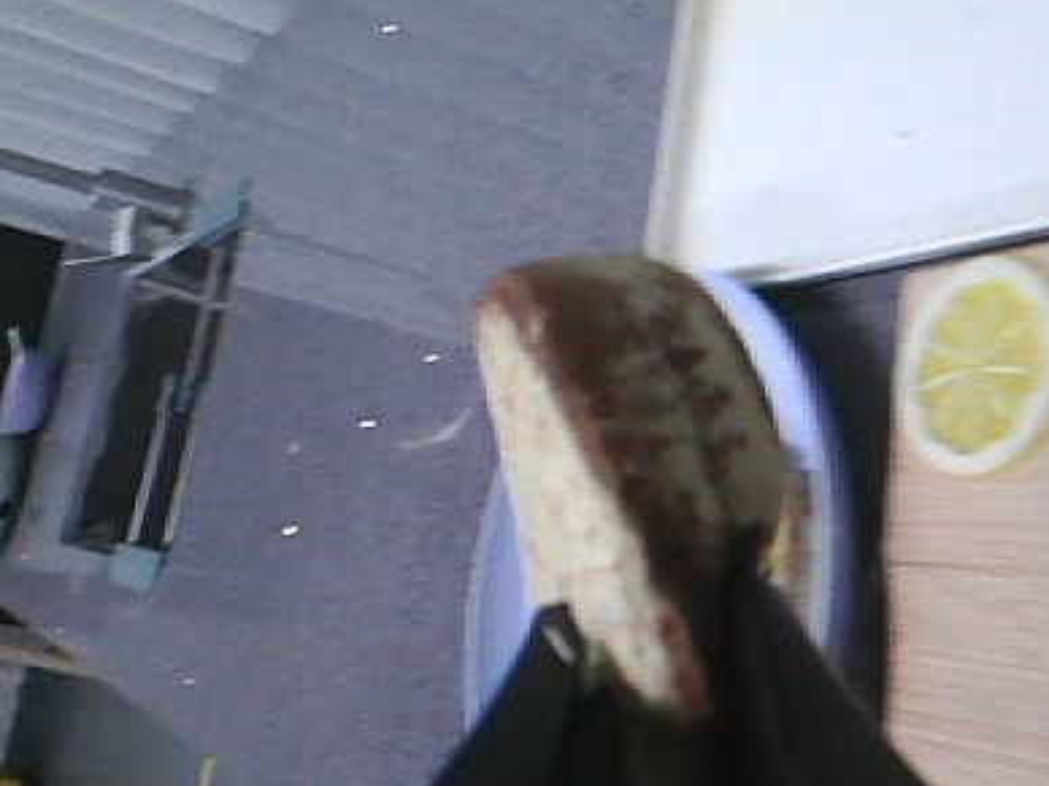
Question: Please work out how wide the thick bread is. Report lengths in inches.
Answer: 0.9 in.

